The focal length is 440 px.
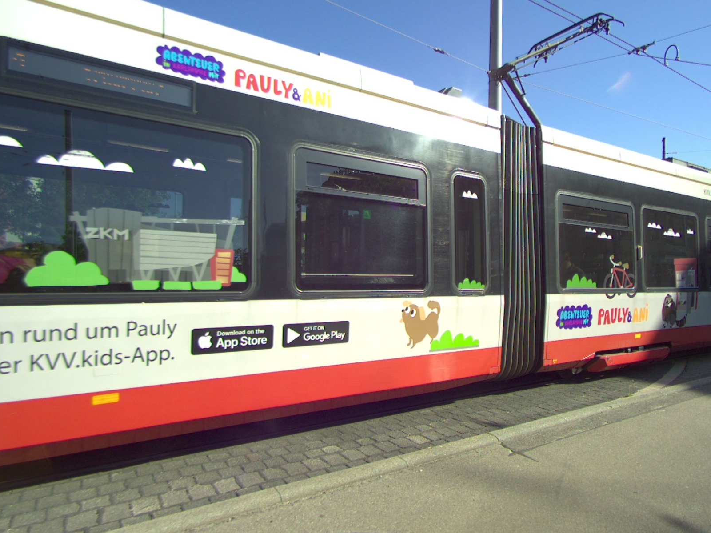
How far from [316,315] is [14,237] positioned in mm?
2094

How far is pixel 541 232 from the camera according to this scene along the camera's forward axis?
5512 mm

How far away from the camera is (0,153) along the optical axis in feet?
8.65

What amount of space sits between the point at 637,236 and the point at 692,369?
7.07 ft

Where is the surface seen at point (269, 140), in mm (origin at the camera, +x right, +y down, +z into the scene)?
(-695, -984, 3564)

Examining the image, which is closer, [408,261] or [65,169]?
[65,169]

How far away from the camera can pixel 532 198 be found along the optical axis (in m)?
5.40

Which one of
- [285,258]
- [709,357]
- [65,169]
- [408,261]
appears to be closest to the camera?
[285,258]

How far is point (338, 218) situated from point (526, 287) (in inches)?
109

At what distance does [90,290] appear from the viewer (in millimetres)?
2872

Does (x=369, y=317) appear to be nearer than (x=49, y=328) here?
No

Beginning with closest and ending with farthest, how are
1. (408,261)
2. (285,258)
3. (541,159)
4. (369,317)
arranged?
(285,258) → (369,317) → (541,159) → (408,261)

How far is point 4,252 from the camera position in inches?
106

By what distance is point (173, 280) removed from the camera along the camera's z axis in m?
3.13

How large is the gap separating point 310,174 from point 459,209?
1.75 m

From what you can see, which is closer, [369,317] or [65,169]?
[369,317]

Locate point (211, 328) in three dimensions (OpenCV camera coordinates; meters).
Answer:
(-1.06, 0.44, 3.24)

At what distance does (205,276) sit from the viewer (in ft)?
10.6

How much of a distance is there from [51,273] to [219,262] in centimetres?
105

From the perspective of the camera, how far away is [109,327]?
113 inches

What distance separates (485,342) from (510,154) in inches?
87.2

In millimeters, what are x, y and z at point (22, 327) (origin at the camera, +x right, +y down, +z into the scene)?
(-2007, 355, 2667)

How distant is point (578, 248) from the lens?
379 inches
